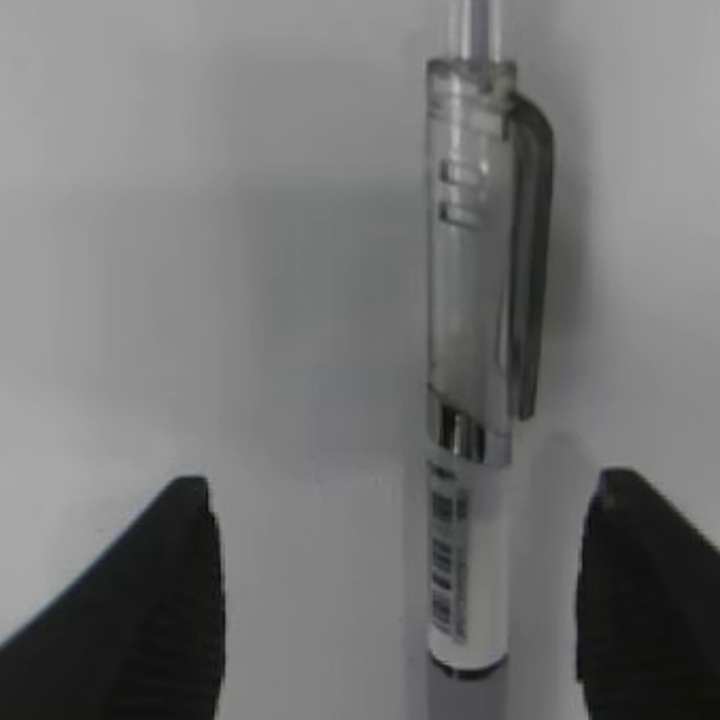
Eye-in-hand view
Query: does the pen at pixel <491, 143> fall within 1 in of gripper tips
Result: No
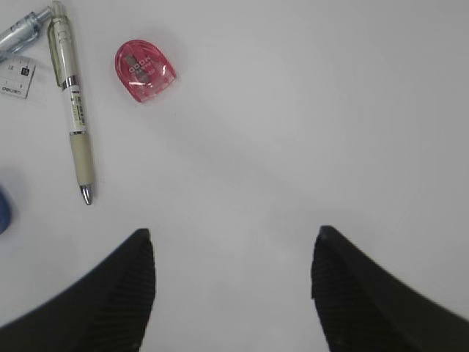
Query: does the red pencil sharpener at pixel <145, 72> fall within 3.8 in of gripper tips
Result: No
